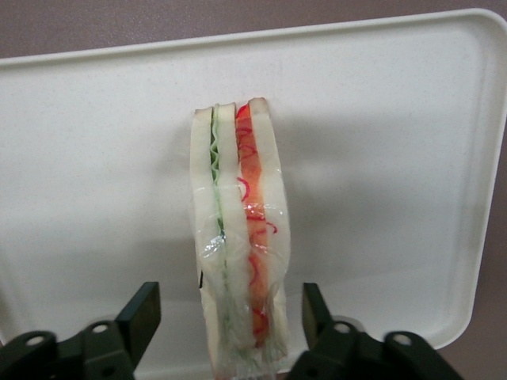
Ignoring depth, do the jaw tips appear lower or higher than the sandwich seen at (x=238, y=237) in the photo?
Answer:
lower
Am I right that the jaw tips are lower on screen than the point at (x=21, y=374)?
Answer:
no
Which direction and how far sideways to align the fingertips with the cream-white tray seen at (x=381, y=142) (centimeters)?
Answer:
right by 10.0cm
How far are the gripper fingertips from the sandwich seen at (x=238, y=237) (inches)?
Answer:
~1.6in
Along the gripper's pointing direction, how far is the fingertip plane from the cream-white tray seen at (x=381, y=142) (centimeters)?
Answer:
~6.2cm
